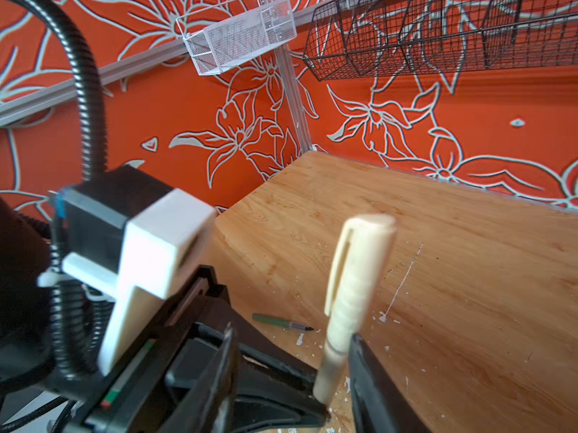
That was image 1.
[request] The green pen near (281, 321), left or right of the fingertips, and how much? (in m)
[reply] left by 0.018 meters
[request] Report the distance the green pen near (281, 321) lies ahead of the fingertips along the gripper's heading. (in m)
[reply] 0.245 meters
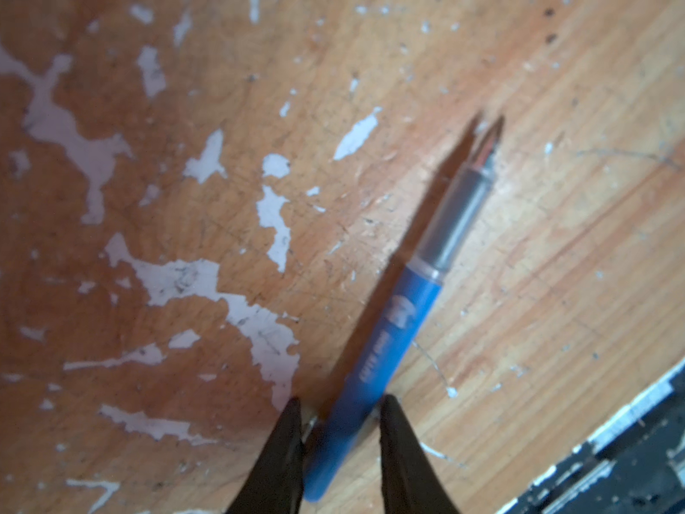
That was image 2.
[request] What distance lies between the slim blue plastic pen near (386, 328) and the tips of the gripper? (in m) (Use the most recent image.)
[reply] 0.034 meters
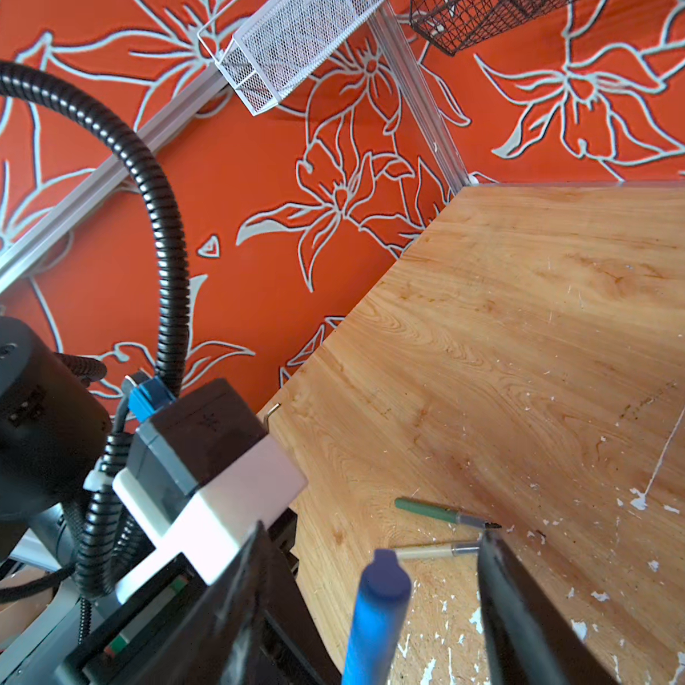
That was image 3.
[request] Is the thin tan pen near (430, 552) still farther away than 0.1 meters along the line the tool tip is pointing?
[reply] yes
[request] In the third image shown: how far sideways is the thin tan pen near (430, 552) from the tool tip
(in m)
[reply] right by 0.059 meters
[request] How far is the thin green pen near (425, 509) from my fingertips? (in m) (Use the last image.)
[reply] 0.342 meters
